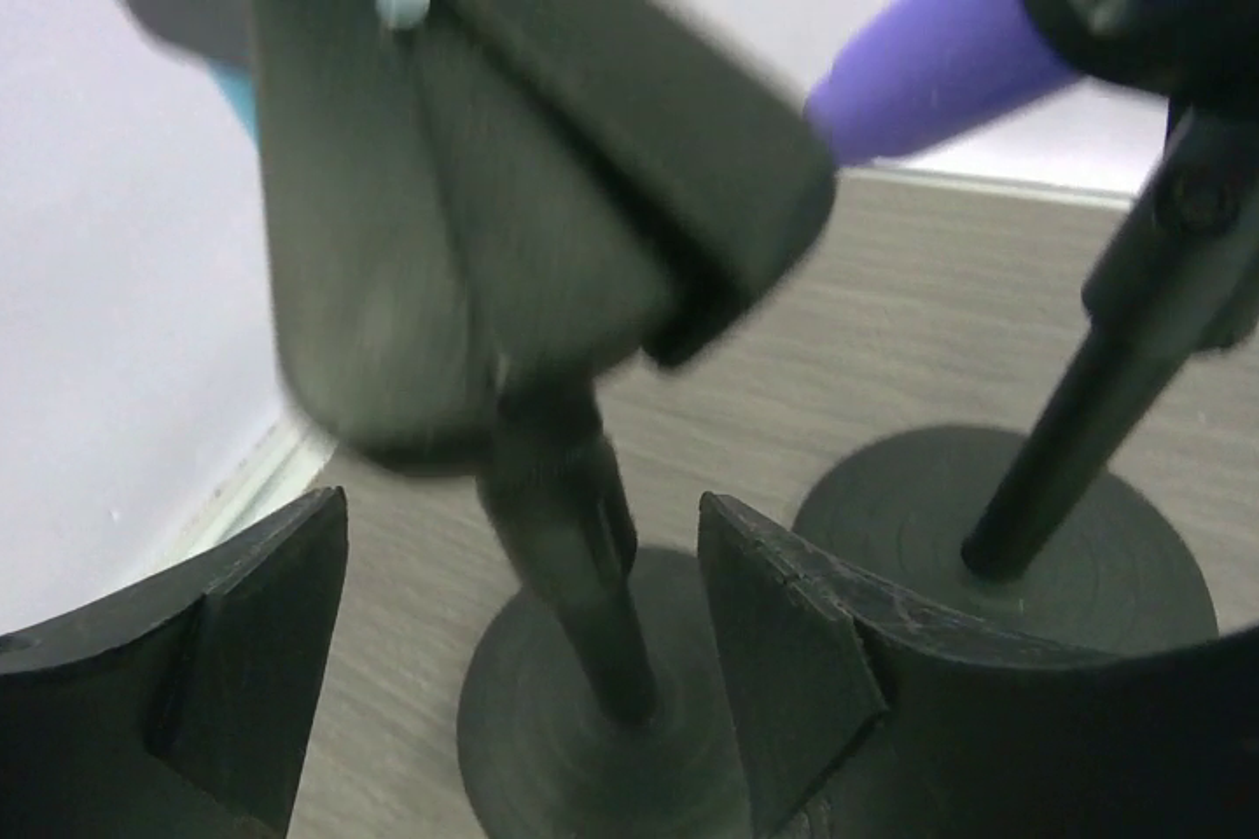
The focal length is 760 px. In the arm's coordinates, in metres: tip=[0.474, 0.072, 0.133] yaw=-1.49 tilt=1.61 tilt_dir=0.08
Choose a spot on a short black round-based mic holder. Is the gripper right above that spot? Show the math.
Short black round-based mic holder: at (1006, 542)
Spot straight below the gripper: (589, 699)
Error right in the image ~ 0.116 m
Error up in the image ~ 0.023 m
Image right, in the arm's axes = (cos(yaw), sin(yaw)) = (cos(-1.49), sin(-1.49)) = (0.081, -0.997)
Image up, in the arm's axes = (-sin(yaw), cos(yaw)) = (0.997, 0.081)
Move = error right * image right + error up * image up = 0.116 * (0.081, -0.997) + 0.023 * (0.997, 0.081) = (0.032, -0.114) m
New position = tip + move = (0.474, 0.072) + (0.032, -0.114) = (0.506, -0.042) m
Length of the move = sqrt(0.032**2 + (-0.114)**2) = 0.118 m
Lined up (within 0.02 m)? 0.118 >= 0.02, so no
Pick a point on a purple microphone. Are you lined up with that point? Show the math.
Purple microphone: at (950, 62)
Spot straight below the gripper: (589, 699)
Error right in the image ~ 0.087 m
Error up in the image ~ 0.047 m
Image right, in the arm's axes = (cos(yaw), sin(yaw)) = (cos(-1.49), sin(-1.49)) = (0.081, -0.997)
Image up, in the arm's axes = (-sin(yaw), cos(yaw)) = (0.997, 0.081)
Move = error right * image right + error up * image up = 0.087 * (0.081, -0.997) + 0.047 * (0.997, 0.081) = (0.054, -0.083) m
New position = tip + move = (0.474, 0.072) + (0.054, -0.083) = (0.528, -0.011) m
Length of the move = sqrt(0.054**2 + (-0.083)**2) = 0.099 m
Lined up (within 0.02 m)? 0.099 >= 0.02, so no
